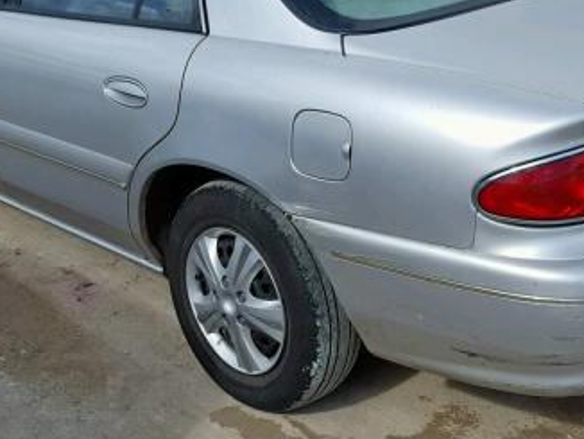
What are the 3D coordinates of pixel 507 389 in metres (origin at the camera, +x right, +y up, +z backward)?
(0.50, -0.39, -2.68)

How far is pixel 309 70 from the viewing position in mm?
2772

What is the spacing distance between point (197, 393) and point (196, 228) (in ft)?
1.75

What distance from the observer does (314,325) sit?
292 cm

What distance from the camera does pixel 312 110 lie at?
271 centimetres

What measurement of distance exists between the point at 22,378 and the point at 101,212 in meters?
0.55

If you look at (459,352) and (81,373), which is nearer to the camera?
(459,352)

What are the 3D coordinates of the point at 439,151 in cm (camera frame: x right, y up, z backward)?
(32, 15, -249)

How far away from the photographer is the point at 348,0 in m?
2.97

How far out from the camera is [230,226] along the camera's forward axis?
3.01 meters

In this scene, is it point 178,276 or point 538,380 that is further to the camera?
point 178,276

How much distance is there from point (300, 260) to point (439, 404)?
0.68 metres

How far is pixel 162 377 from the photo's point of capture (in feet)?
11.4

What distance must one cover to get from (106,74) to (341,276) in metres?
1.01

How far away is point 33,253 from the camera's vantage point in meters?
4.39

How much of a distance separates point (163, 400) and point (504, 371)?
1132 millimetres

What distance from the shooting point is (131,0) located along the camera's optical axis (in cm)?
335

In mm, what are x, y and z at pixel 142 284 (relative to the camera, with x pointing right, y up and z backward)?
(-530, -227, -4094)

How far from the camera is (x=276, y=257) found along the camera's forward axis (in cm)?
289

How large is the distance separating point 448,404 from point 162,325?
1045 millimetres

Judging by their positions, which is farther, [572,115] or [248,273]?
[248,273]
